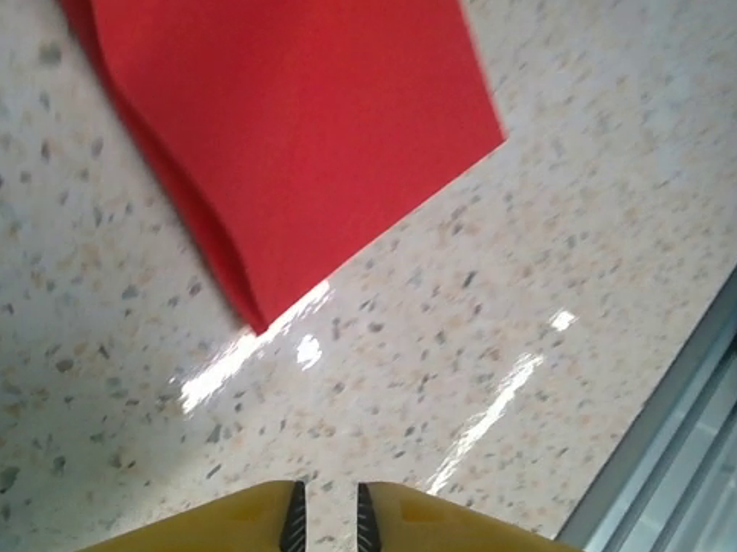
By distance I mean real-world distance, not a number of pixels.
Straight-line distance, the point at (457, 395) to the point at (516, 121): seventy-nine millimetres.
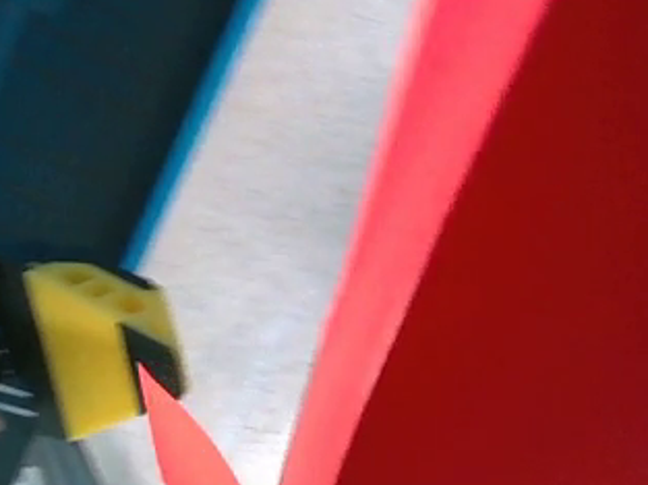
Straight-line distance, the point at (168, 175) to the point at (145, 19): one hundred forty-six millimetres.
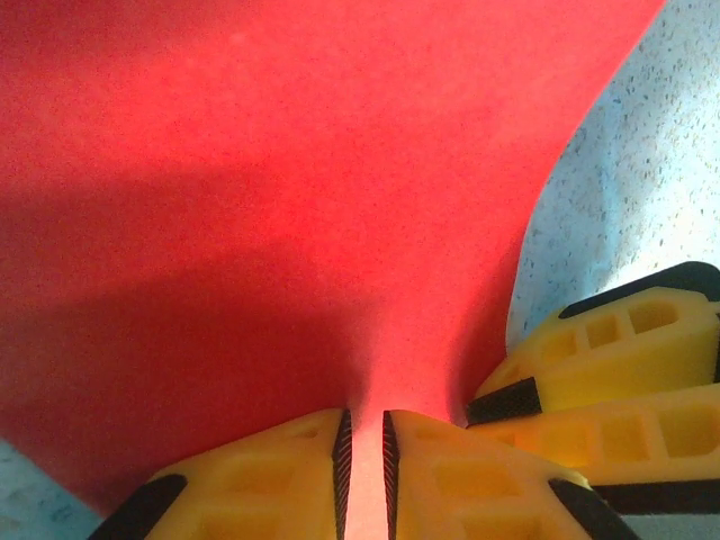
Straight-line distance, the point at (303, 299) to the point at (640, 29): one hundred fifty-one millimetres.
